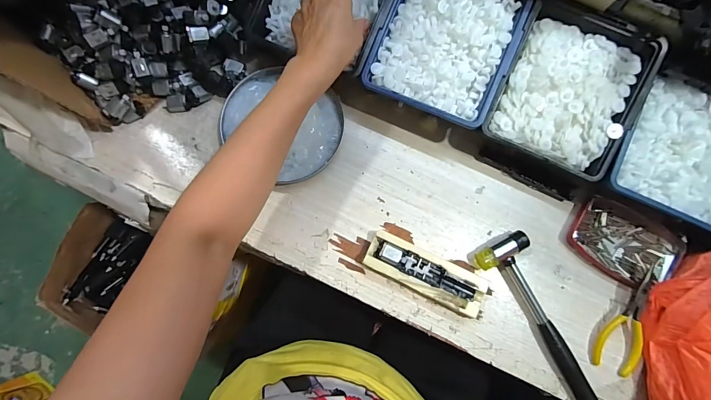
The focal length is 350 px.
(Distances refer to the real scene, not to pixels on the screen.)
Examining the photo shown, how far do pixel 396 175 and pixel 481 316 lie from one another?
191 millimetres

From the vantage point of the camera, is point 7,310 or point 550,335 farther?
point 7,310

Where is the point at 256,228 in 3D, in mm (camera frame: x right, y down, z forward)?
(-117, 34, 410)

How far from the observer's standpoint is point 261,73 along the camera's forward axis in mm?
430

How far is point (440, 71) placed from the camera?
1.271 ft

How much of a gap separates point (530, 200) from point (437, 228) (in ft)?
0.38

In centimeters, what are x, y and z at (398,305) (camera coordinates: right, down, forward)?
(4.9, 12.1, 40.2)

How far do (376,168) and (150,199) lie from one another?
0.27 metres

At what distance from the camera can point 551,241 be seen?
41.7cm

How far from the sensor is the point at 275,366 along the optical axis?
42.4cm

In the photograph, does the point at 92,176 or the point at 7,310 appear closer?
the point at 92,176

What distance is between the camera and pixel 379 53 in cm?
39.0

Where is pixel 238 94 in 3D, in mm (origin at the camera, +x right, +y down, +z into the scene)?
(-142, -129, 423)

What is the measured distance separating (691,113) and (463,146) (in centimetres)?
23.6

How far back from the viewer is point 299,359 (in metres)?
0.43

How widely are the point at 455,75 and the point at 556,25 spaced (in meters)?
0.12

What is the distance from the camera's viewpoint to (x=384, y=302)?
1.321 ft

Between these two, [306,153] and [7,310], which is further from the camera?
[7,310]

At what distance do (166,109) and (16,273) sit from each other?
1.01 m

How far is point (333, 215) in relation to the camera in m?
0.41

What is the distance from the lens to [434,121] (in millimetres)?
433
